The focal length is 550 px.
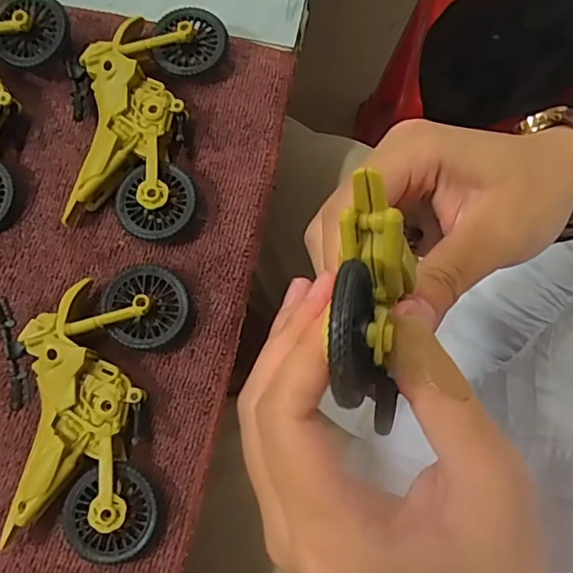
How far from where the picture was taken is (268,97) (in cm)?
27.3

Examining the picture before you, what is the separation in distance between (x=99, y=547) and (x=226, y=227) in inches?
5.66

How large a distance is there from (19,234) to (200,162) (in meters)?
0.090

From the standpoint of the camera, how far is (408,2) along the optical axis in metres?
1.165

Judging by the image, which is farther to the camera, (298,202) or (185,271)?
(298,202)

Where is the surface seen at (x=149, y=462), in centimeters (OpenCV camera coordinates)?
(-5.8, 7.4, 23.2)

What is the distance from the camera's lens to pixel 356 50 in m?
1.253

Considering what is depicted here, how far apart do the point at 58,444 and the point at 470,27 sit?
1.940ft

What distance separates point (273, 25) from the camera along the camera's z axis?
0.293 m

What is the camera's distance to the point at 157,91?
25.6 cm

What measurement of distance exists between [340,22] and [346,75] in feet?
0.431

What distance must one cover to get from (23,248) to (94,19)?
126mm

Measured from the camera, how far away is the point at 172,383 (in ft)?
0.784

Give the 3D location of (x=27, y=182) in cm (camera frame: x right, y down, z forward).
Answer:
(-12.3, -4.9, 26.0)

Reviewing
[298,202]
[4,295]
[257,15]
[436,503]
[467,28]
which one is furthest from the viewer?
[467,28]

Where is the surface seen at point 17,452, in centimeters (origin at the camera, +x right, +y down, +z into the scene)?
(-11.3, 7.0, 23.1)

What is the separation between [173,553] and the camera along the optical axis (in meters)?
0.223

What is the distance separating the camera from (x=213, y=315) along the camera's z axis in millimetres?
247

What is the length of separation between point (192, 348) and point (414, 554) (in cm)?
13.1

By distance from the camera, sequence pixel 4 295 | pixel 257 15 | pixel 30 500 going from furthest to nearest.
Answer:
pixel 257 15 → pixel 4 295 → pixel 30 500

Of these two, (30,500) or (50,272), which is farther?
(50,272)

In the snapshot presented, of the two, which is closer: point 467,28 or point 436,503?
point 436,503

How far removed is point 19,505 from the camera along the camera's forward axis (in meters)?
0.210
